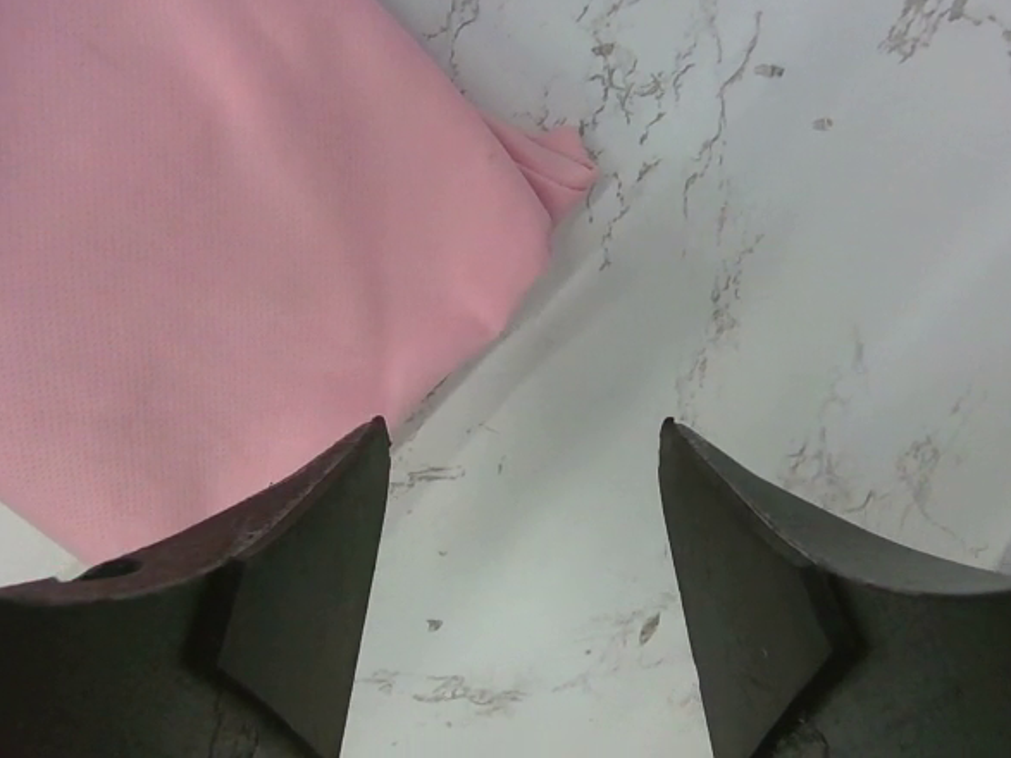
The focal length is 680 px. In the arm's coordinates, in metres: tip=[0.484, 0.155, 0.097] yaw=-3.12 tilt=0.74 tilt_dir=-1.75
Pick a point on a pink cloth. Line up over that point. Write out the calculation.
Pink cloth: at (260, 228)
Going straight down, the gripper lands at: (481, 374)
Error right in the image ≈ -0.062 m
Error up in the image ≈ 0.047 m
Image right, in the arm's axes = (cos(yaw), sin(yaw)) = (cos(-3.12), sin(-3.12)) = (-1.000, -0.022)
Image up, in the arm's axes = (-sin(yaw), cos(yaw)) = (0.022, -1.000)
Move = error right · image right + error up · image up = -0.062 · (-1.000, -0.022) + 0.047 · (0.022, -1.000) = (0.063, -0.046) m
Target = tip + move = (0.484, 0.155) + (0.063, -0.046) = (0.547, 0.109) m
Distance to move = √(0.063² + (-0.046)²) = 0.078 m
Lined up already (within 0.02 m)? 0.078 ≥ 0.02, so no
